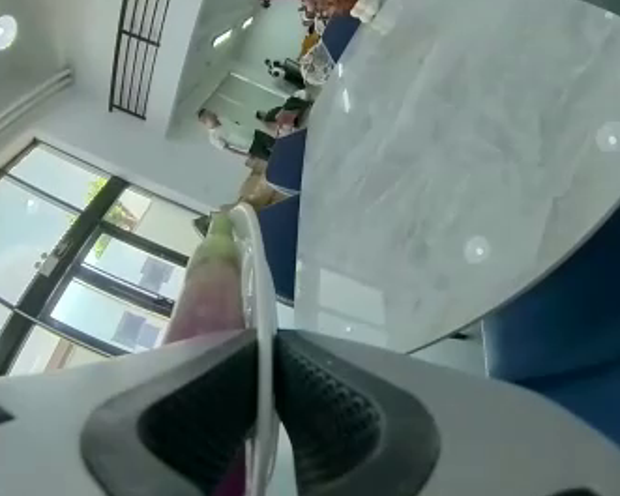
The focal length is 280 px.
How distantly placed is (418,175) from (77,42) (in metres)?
5.97

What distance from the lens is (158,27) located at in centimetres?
312.1

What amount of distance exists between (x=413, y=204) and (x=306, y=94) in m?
6.85

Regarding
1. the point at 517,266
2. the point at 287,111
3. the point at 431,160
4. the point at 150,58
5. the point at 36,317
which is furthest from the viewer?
the point at 287,111

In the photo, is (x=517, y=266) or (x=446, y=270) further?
(x=446, y=270)

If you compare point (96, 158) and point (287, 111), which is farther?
point (287, 111)

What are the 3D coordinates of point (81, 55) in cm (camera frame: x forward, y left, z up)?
(328.1, 400.8, 328.8)

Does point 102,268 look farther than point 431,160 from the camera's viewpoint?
Yes

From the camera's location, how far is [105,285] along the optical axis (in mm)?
3174

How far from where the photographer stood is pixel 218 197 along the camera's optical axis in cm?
454.9

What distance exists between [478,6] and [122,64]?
5.42 m

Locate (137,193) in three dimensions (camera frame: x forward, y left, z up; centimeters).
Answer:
(410.0, 284.3, 83.0)

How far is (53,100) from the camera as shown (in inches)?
135.60

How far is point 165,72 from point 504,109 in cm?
498.4

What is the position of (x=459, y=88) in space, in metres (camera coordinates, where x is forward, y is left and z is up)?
(0.334, -0.214, 0.209)

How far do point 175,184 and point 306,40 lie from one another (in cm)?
513.3

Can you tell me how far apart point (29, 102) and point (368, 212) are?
5810 millimetres

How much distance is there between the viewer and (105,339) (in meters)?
2.93

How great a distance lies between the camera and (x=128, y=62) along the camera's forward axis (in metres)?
3.52

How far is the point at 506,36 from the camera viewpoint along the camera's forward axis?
10.41 inches

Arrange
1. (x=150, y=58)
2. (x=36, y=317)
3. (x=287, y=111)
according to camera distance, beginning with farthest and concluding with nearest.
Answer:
(x=287, y=111)
(x=150, y=58)
(x=36, y=317)

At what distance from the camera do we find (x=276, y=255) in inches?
32.15

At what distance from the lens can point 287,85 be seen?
7.03 meters
